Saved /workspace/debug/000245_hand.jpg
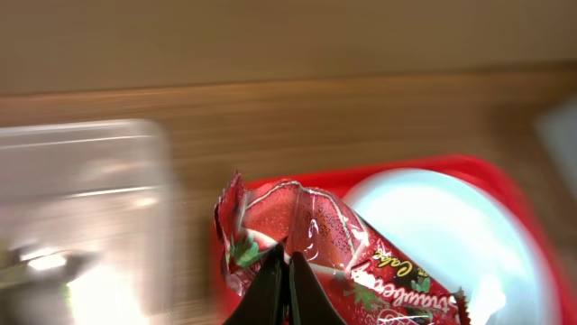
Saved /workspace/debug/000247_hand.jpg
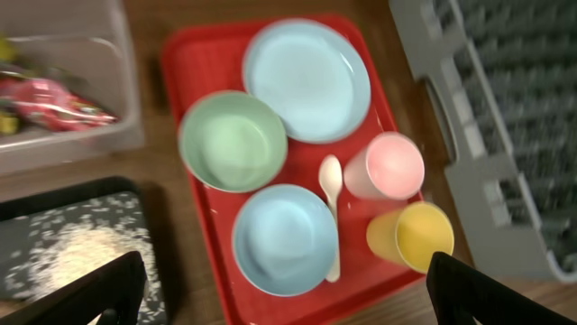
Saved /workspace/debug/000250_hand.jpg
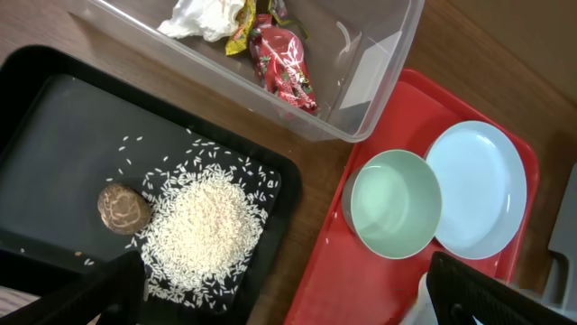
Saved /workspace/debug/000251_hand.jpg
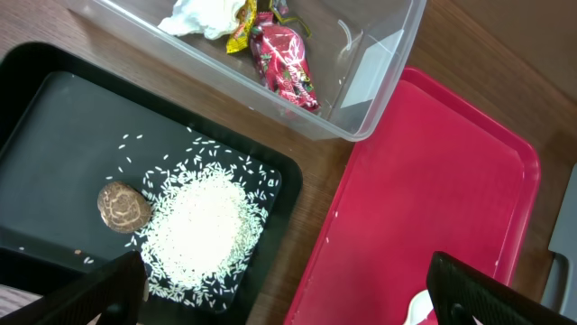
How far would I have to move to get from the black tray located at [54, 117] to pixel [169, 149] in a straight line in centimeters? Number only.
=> 10.5
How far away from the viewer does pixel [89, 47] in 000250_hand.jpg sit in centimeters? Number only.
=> 28.1
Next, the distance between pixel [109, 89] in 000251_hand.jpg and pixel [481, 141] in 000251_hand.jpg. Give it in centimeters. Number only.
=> 47.3
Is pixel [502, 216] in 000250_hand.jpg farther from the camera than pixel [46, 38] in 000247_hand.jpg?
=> yes
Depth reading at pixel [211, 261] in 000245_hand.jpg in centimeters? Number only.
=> 26.4
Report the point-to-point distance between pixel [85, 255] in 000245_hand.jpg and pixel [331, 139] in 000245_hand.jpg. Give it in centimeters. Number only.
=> 26.4
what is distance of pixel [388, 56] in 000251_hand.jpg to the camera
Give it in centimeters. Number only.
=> 28.5
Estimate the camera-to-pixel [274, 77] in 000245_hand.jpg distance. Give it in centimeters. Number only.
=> 35.8
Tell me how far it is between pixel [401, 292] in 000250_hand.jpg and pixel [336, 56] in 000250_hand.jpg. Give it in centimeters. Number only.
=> 30.5
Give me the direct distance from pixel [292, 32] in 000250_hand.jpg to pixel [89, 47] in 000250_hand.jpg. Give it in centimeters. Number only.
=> 19.9
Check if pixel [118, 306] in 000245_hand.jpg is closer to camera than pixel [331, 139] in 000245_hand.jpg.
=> yes
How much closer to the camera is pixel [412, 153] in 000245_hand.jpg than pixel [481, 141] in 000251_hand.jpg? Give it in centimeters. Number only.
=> 9.3
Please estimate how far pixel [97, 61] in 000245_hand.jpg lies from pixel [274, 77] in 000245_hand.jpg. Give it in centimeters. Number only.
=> 18.9
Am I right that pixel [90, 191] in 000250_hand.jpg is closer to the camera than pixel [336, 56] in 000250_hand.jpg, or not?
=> yes
